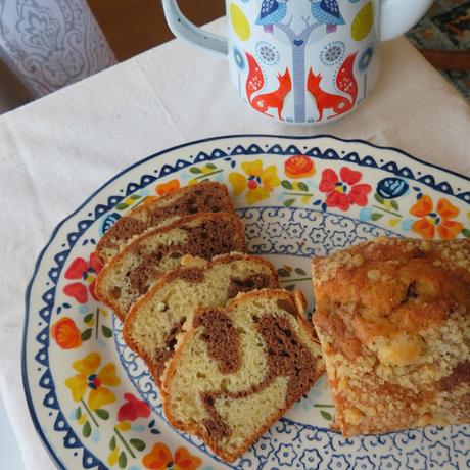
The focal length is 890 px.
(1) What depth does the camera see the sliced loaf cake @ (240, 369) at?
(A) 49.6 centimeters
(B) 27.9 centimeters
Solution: A
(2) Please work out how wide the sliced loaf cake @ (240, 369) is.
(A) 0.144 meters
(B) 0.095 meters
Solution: B
